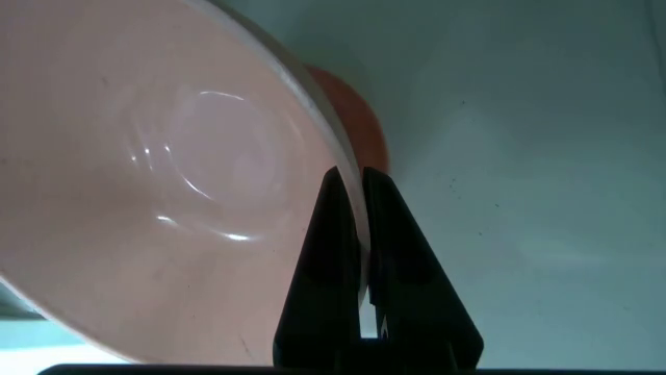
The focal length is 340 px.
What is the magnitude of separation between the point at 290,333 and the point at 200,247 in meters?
0.121

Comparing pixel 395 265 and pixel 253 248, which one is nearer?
pixel 395 265

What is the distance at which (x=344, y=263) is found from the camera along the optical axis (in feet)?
0.288

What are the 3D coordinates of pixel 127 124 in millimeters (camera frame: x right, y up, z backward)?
(-95, 30, -157)

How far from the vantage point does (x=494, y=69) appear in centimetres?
19.3

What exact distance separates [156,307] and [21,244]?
0.062 metres

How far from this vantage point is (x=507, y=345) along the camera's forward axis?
180 millimetres

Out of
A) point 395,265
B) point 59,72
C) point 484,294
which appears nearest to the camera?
point 395,265

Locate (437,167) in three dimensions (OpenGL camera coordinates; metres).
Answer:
(0.064, 0.013, -0.208)

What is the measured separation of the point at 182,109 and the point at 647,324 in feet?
0.816

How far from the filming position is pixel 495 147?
0.200 m

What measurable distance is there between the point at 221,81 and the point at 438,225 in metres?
0.142

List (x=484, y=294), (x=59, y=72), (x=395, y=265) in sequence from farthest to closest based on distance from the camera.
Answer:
(x=484, y=294), (x=59, y=72), (x=395, y=265)

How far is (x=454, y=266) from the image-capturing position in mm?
196

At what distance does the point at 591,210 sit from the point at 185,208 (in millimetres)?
221

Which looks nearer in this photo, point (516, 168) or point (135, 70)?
point (135, 70)

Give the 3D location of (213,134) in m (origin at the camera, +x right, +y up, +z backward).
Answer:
(-0.055, 0.025, -0.160)

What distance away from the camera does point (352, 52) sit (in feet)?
0.680

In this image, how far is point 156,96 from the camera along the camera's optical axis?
0.495 ft

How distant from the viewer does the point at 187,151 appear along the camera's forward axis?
0.166 m

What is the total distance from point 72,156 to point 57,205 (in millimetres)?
23

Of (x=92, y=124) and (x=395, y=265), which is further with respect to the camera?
(x=92, y=124)

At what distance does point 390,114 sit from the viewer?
0.208 m
